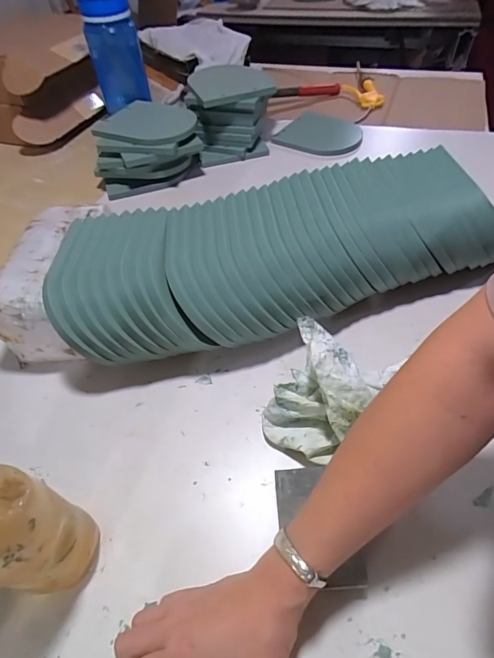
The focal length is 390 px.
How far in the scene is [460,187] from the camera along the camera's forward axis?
0.540 meters

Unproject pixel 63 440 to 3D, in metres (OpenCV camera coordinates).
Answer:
(-0.206, 0.127, 0.435)

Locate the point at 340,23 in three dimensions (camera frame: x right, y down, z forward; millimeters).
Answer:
(441, -1423, 1879)

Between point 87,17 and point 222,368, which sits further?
point 87,17

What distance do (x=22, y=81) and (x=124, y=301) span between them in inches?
27.56

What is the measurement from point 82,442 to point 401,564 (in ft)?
1.133

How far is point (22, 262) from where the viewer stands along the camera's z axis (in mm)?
483

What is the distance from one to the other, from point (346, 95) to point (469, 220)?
0.789 metres

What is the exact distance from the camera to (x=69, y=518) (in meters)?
0.301

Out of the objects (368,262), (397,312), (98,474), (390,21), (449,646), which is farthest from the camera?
(390,21)

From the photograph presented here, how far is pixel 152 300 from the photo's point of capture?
0.428 meters

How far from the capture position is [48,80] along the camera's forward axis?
867 millimetres

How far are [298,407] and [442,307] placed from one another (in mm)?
282

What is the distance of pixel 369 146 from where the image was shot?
2.876 ft

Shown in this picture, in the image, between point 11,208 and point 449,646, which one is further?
point 11,208

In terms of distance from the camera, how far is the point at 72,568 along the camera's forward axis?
0.317 meters

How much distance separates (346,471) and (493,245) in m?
0.422

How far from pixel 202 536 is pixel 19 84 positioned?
36.94 inches

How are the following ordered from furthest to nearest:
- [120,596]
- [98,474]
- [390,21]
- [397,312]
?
1. [390,21]
2. [397,312]
3. [98,474]
4. [120,596]

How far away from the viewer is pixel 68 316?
41.7cm

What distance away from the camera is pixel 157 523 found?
36.8 cm

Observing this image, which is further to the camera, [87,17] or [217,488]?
[87,17]

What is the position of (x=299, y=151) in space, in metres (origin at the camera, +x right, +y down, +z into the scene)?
(0.116, -0.389, 0.874)
